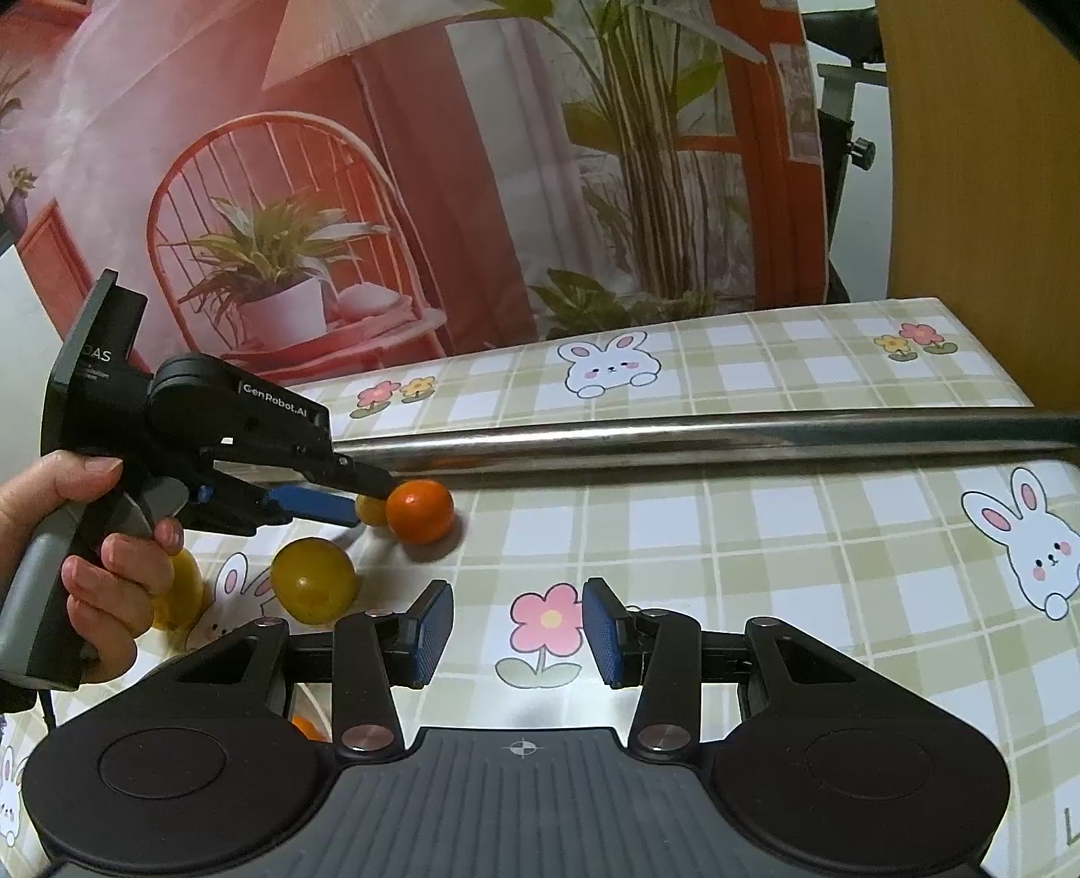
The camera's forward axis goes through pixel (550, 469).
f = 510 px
position of the mandarin wrt camera, x right, y down, z forward, units mm?
Answer: [-56, 22, 279]
Relative to the camera, what is the 3D location of the long shiny steel bar? Give three values in mm along the axes x right, y down, z forward.
Answer: [85, -18, 267]
